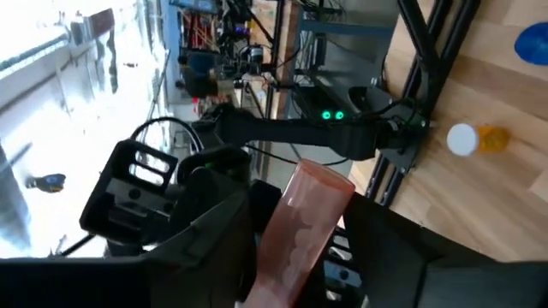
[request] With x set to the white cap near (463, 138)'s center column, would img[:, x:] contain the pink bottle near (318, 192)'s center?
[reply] no
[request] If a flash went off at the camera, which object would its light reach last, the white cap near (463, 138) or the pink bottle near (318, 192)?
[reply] the white cap
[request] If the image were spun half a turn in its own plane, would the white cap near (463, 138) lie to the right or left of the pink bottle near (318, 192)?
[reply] left
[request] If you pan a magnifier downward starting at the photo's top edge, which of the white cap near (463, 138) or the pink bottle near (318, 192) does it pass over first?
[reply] the white cap
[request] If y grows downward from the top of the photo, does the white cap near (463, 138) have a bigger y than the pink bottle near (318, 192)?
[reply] no
